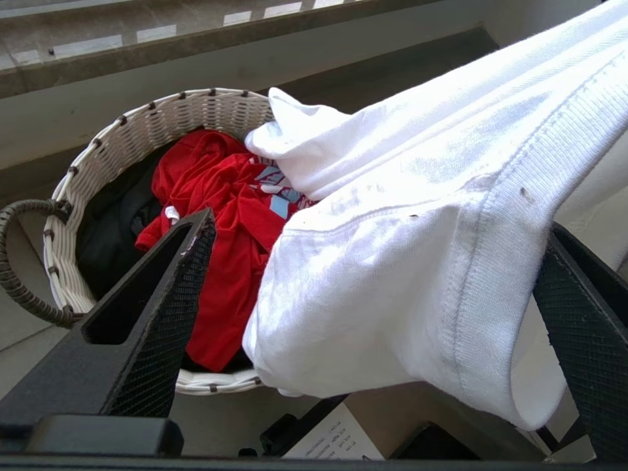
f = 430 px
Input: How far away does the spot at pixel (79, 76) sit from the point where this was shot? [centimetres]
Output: Around 60.7 centimetres.
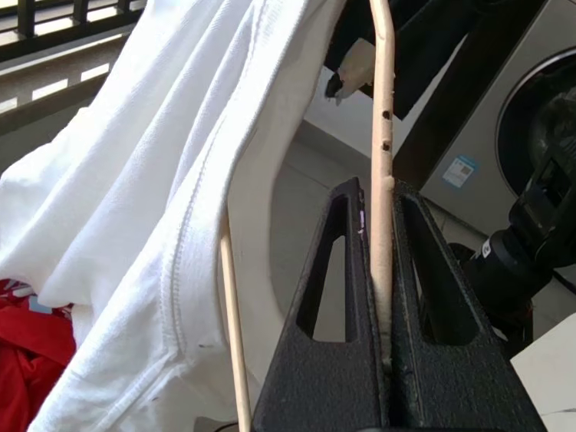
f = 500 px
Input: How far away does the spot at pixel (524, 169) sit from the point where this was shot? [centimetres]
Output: Around 135.3 centimetres.
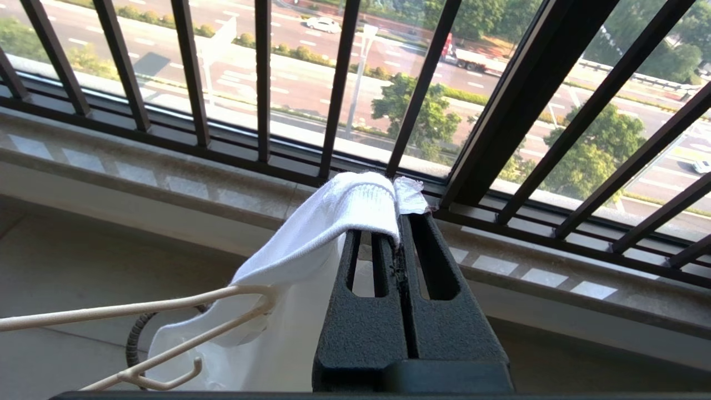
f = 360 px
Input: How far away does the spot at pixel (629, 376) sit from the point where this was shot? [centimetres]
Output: Around 91.6 centimetres.
